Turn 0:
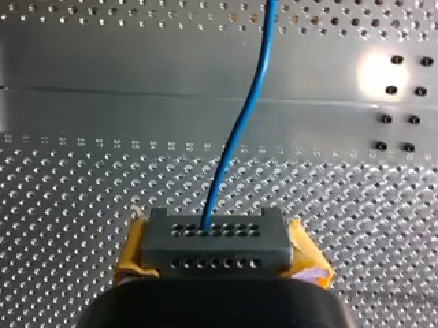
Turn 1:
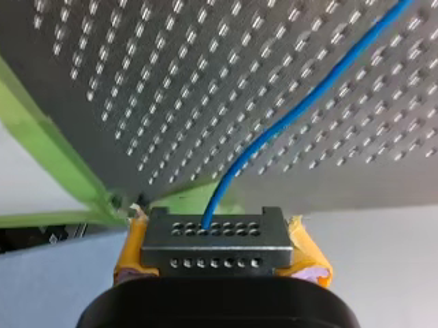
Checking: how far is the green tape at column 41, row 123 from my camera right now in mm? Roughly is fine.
It's roughly 324 mm from the lens.

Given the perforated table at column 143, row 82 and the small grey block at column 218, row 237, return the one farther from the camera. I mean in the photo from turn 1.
That would be the perforated table.

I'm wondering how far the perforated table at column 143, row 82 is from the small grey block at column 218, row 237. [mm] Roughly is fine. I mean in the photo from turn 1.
Close to 186 mm.

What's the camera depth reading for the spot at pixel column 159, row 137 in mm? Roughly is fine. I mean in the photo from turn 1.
323 mm, roughly.

